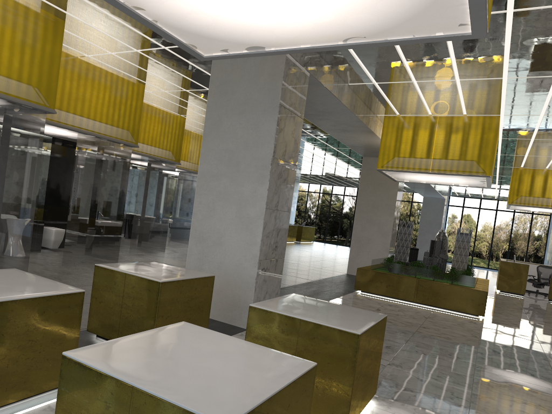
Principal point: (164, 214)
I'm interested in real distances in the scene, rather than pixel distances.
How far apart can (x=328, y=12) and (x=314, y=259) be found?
23842 millimetres

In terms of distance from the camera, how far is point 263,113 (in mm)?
8916

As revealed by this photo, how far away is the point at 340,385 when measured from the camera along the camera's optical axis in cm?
493

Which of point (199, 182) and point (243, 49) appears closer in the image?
point (243, 49)

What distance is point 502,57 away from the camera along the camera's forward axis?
29.6 feet

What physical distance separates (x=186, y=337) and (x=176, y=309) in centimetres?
291

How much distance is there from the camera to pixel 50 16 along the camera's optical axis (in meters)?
9.83

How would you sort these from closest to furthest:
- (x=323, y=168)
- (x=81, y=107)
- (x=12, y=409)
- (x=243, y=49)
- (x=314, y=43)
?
(x=12, y=409), (x=314, y=43), (x=243, y=49), (x=81, y=107), (x=323, y=168)

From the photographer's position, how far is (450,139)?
13.9 meters

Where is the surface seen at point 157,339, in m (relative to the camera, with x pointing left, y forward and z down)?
(0.06, 3.70, 1.01)

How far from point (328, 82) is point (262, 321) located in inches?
292

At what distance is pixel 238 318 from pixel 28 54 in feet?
22.5

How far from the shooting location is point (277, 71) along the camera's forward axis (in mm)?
8791

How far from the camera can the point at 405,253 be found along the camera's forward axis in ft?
54.7

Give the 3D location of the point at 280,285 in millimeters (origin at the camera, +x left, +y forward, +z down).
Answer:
(-2490, 9913, 1539)

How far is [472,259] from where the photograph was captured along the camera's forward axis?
39286 millimetres

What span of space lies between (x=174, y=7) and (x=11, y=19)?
586cm

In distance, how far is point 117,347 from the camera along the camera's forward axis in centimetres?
339

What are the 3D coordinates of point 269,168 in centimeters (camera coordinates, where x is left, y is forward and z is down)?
(-201, 879, -87)

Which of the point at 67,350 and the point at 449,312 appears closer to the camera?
the point at 67,350

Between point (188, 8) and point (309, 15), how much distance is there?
1.14m

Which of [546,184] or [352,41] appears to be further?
[546,184]

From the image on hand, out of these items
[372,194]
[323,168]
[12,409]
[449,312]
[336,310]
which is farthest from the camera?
[323,168]
